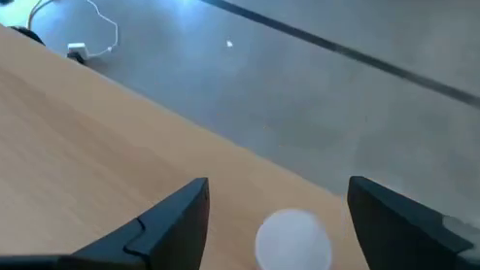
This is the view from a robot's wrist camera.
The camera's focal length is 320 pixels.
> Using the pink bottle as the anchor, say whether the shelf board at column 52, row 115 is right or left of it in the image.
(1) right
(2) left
2
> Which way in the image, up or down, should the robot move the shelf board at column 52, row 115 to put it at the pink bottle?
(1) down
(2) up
1
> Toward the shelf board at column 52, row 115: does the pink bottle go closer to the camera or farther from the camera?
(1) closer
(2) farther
2
